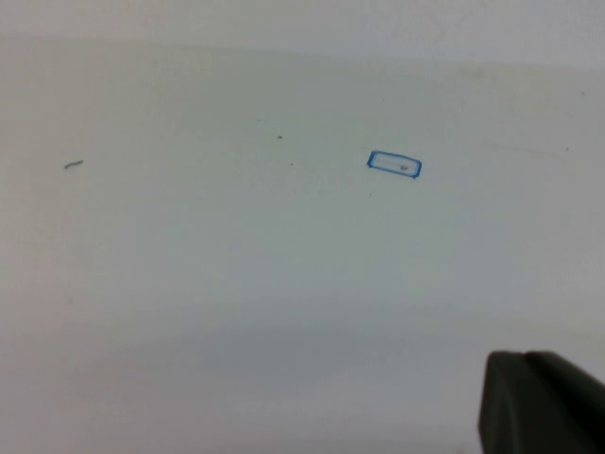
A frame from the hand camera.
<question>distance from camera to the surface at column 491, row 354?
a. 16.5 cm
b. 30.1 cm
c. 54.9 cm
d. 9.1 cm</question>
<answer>b</answer>
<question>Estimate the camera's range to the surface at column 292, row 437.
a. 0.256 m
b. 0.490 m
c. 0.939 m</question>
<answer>a</answer>
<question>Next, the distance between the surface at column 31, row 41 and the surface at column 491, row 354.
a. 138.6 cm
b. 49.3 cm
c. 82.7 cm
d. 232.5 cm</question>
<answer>b</answer>
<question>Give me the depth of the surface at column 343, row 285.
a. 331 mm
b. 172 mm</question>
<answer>a</answer>
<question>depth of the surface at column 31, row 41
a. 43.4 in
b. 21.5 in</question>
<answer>b</answer>
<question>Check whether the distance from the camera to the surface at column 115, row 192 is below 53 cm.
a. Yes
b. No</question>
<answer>a</answer>
